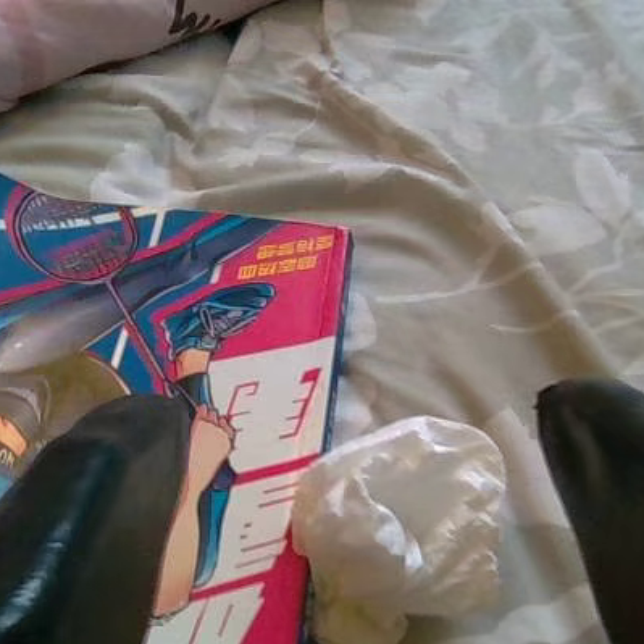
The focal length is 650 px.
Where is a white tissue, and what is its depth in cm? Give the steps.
Location: (396, 509)
Opposite edges: (309, 561), (495, 520)
Span in the image = √((495 − 309)² + (561 − 520)²) = 190 px
True span ≈ 5.0 cm
Depth = focal length × true span / span in the image = 650 × 5.0 / 190 = 17.1 cm
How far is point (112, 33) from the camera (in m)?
0.296
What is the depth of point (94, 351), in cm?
21.3
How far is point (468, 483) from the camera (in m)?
0.172
